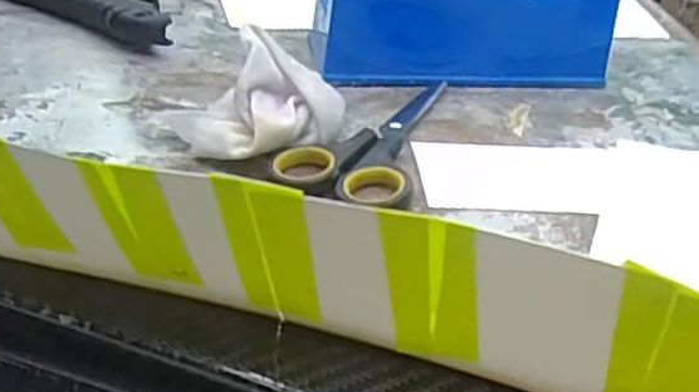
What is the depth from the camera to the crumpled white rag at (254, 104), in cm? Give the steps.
Edge pixels: (293, 57), (197, 158)
Physical size parallel to the image plane ≈ 6.1 cm
Size in pixels = √((293 - 197)² + (158 - 57)²) = 139 px
Focal length ≈ 780 px
Distance from the camera = focal length × physical size / size in pixels = 780 × 6.1 / 139 = 34.2 cm
